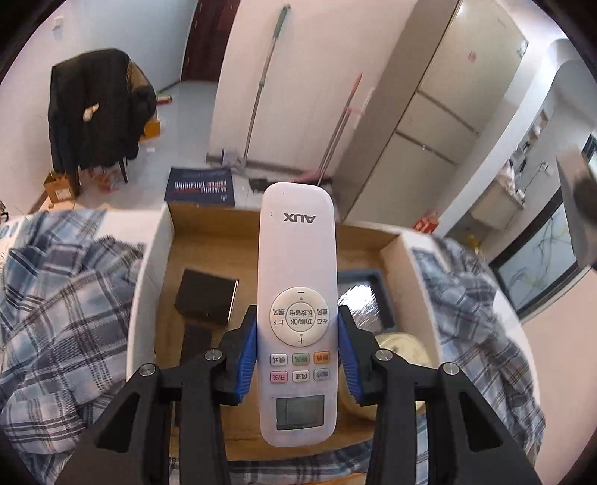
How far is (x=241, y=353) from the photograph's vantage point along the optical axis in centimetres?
7.8

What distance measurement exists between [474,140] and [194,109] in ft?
8.721

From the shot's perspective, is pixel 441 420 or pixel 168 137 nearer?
pixel 441 420

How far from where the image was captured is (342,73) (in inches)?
41.32

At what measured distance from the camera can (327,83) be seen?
3.607ft

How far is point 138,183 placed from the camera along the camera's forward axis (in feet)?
3.846

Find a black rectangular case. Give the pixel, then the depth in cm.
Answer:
[205,295], 14.6 cm

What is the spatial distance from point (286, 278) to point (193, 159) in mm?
1699

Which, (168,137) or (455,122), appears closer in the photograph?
(455,122)

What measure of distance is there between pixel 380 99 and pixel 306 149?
620 millimetres

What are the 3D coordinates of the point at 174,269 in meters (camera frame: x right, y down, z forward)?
(-0.106, 0.015, 0.176)

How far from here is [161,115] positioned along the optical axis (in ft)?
5.907

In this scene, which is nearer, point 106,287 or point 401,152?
point 106,287

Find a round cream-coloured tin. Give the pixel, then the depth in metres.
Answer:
(405, 349), 0.150 metres

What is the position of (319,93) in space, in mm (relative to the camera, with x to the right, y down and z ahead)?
(130, -965, 1155)

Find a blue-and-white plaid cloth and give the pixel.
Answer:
[63, 299]

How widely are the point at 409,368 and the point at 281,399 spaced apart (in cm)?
5.9

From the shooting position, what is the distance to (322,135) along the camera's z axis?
54.88 inches

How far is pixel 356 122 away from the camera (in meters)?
1.320

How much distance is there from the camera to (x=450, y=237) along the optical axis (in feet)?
6.443
